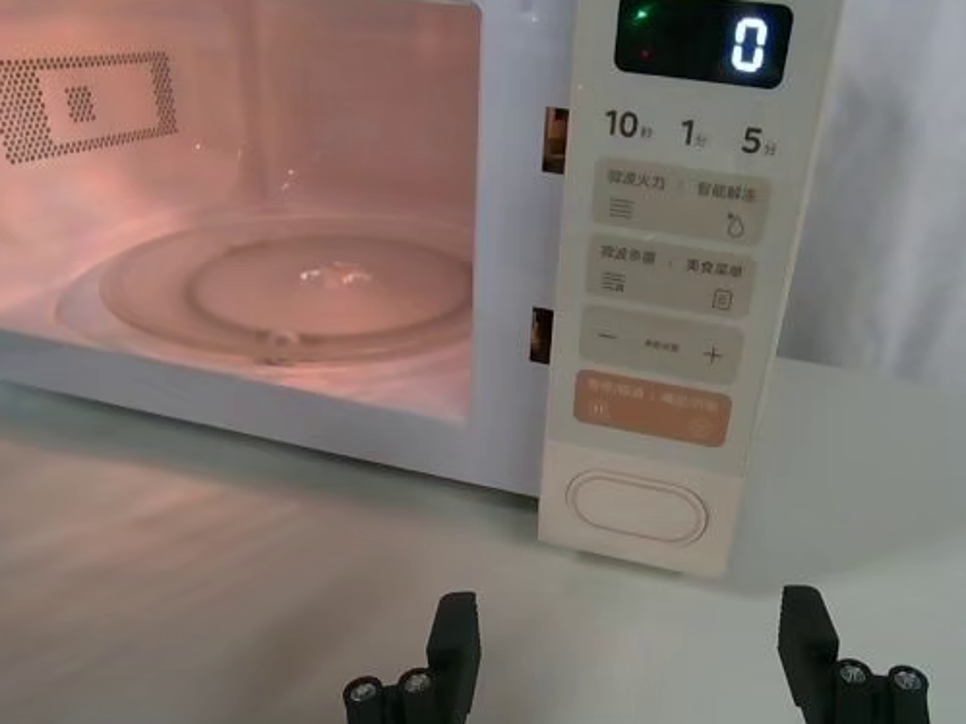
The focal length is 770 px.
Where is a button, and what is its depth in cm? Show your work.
Location: (639, 508)
Edges: (568, 492), (707, 520)
Size in the image = √((707 - 568)² + (520 - 492)²) = 142 px
Real size ≈ 5.7 cm
Distance from the camera = focal length × real size / size in the image = 770 × 5.7 / 142 = 30.9 cm
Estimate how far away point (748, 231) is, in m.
0.255
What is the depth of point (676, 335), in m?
0.275
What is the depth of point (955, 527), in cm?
39.3
